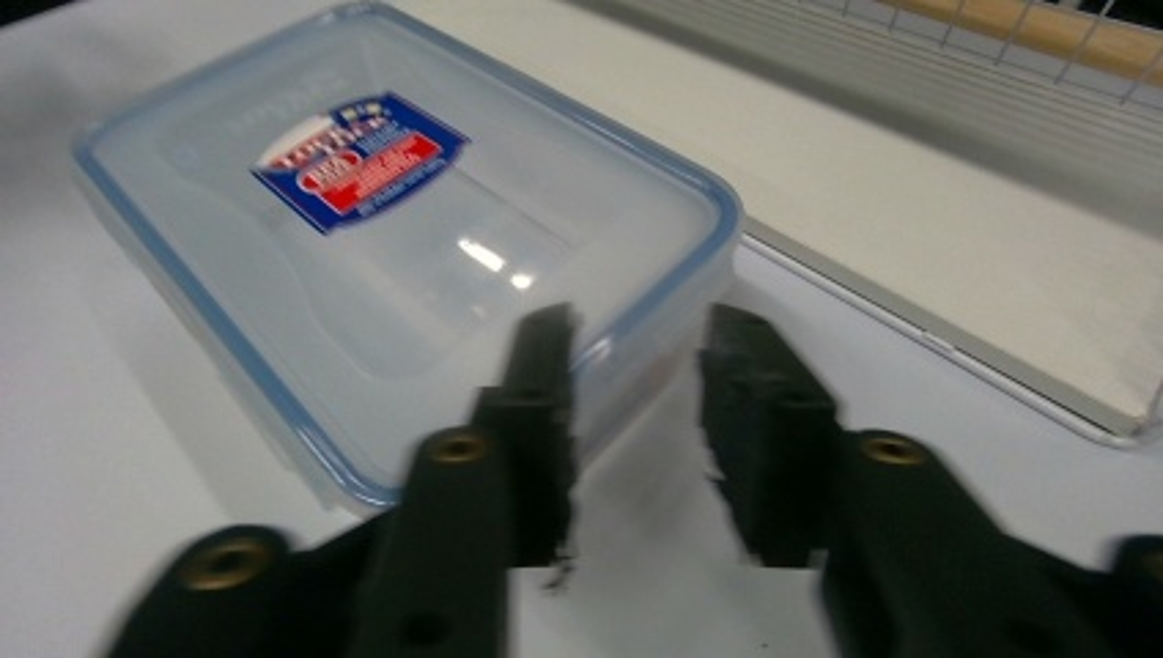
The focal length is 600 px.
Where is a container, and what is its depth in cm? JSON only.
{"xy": [360, 196], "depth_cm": 16.8}
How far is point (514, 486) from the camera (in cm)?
7.7
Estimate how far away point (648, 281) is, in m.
0.148
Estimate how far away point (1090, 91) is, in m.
0.259
